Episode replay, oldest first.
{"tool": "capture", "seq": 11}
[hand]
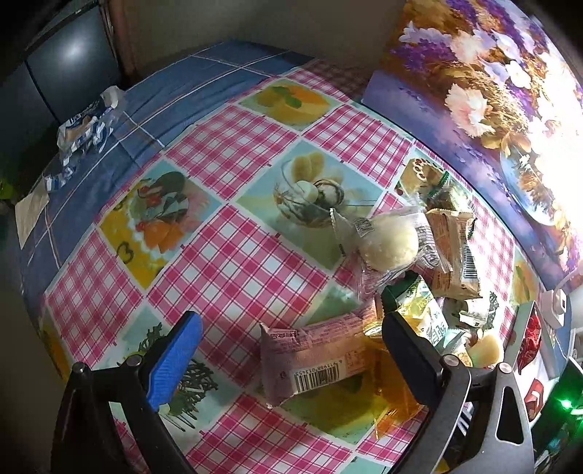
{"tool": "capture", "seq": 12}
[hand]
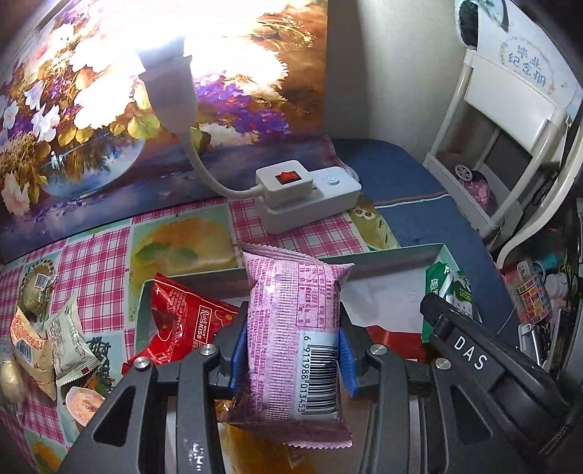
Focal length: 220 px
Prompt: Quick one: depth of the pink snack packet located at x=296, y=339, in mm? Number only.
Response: 88

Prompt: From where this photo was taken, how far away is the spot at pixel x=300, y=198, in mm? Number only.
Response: 211

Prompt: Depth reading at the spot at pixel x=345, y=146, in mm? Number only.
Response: 352

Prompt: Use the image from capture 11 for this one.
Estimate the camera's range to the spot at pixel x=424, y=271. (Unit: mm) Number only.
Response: 210

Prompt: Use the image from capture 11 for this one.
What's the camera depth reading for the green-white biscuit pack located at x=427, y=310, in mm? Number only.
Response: 169

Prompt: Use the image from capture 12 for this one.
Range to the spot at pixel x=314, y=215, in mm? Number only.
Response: 233

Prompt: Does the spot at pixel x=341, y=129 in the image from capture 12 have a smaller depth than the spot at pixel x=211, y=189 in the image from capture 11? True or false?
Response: false

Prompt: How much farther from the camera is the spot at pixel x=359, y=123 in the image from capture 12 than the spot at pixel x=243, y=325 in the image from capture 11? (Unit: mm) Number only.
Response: 175

